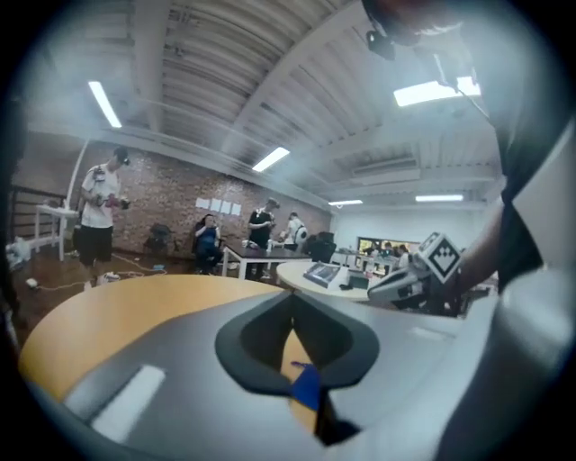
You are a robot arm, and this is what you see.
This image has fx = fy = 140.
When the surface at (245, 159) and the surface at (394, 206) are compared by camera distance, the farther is the surface at (394, 206).
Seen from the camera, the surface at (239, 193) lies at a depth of 341 centimetres.
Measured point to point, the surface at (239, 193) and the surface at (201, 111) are 207 centimetres apart.
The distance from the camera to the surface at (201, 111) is 170 centimetres.
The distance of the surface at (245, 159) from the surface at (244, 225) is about 175 centimetres.
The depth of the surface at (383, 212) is 422 centimetres.
